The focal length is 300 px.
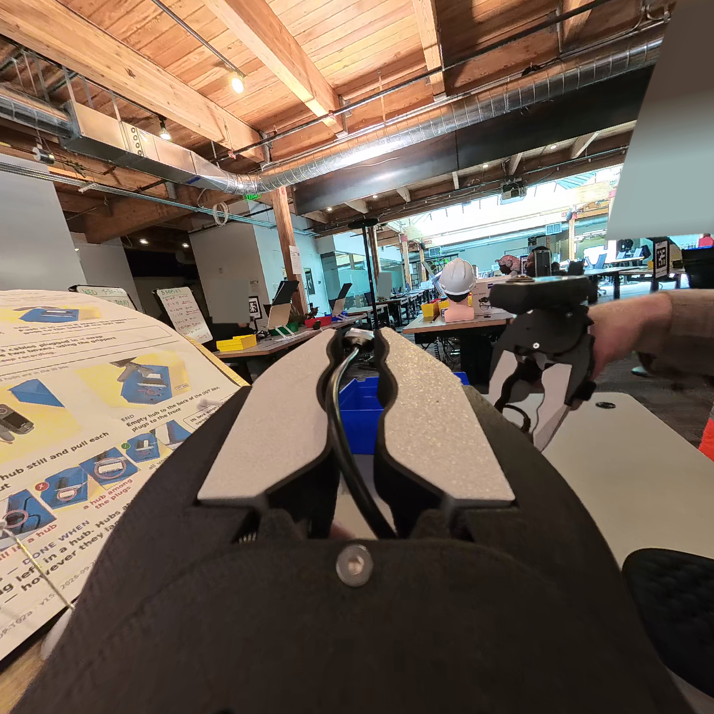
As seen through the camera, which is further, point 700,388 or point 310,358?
point 700,388

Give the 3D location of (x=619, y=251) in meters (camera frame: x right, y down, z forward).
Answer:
(4.294, -1.723, 4.896)

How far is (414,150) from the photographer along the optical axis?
3998 millimetres

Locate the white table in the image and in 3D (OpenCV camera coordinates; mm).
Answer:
[633,475], at (407, 174, 441)

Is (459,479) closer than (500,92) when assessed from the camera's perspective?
Yes

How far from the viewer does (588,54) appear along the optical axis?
109.74 inches

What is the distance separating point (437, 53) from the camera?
2.78 meters

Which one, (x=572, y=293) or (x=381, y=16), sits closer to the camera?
(x=572, y=293)

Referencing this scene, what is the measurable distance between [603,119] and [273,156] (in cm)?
410.0

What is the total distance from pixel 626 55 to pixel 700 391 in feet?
9.94

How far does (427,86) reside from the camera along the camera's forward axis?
351.0 centimetres

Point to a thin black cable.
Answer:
(335, 390)

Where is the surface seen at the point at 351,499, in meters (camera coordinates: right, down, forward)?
(-0.009, 0.232, 0.488)

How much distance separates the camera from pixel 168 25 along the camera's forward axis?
8.208 ft

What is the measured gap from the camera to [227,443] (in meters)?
0.07

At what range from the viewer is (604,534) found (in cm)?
35.7

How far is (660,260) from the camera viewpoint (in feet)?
7.70

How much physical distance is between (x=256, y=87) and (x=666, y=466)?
4.60 m

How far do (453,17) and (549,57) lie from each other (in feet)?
3.90

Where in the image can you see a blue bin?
(359, 417)
